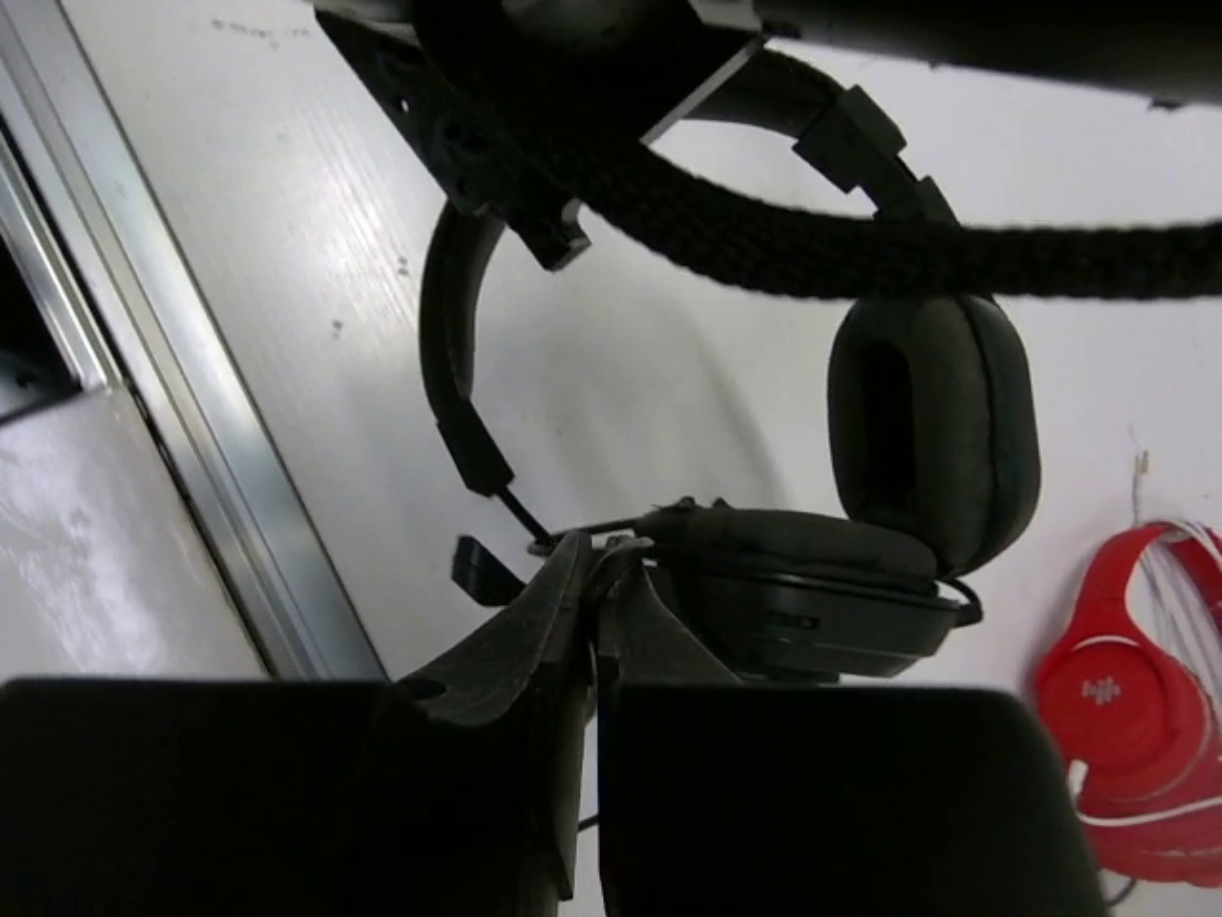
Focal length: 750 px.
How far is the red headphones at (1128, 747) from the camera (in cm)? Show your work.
Real size ≈ 17.8 cm
Edges: (1128, 532), (1128, 874)
Apparent size = 874 − 532 = 342 px
Depth = focal length × real size / apparent size = 750 × 17.8 / 342 = 39.0 cm
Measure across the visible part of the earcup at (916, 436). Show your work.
Real size ≈ 6.4 cm
Edges: (832, 440), (1036, 432)
Apparent size = √((1036 − 832)² + (440 − 432)²) = 204 px
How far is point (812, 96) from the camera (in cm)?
21.8
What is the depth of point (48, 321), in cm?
30.2
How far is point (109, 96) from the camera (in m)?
0.317
